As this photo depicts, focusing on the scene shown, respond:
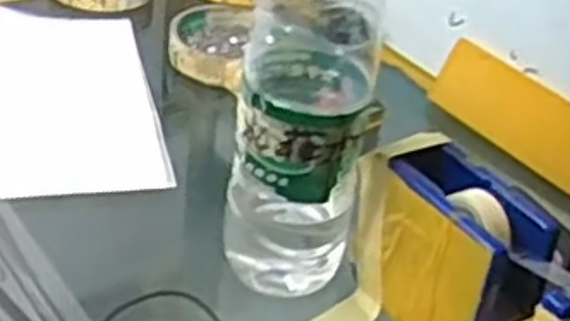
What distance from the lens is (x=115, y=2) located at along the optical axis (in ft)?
2.494

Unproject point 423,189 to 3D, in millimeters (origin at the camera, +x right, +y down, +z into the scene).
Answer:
(65, 14, 459)

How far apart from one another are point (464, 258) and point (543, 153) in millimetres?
218

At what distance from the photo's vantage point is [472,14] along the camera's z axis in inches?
26.99

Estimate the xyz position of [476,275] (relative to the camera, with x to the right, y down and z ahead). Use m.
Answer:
(0.086, 0.052, 0.437)

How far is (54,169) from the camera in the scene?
23.03 inches

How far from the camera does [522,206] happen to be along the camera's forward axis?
1.507ft

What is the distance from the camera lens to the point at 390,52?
2.439ft

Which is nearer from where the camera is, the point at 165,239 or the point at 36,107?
the point at 36,107

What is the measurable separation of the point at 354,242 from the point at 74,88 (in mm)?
242

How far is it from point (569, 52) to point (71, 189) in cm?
32.2

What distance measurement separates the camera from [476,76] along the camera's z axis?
678 millimetres

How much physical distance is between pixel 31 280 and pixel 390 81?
33.2 centimetres

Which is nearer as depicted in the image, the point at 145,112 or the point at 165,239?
the point at 145,112

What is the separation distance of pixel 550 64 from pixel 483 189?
0.687ft

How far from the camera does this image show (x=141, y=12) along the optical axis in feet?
2.602

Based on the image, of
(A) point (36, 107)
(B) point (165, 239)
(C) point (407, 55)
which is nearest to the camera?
(A) point (36, 107)

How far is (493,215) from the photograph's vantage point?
0.444m

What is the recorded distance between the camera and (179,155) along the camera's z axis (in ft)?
2.748

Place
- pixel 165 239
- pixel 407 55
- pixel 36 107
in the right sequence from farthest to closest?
1. pixel 165 239
2. pixel 407 55
3. pixel 36 107

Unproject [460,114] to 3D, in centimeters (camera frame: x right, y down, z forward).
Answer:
(12.4, -3.3, 68.1)

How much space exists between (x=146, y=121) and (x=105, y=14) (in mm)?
164
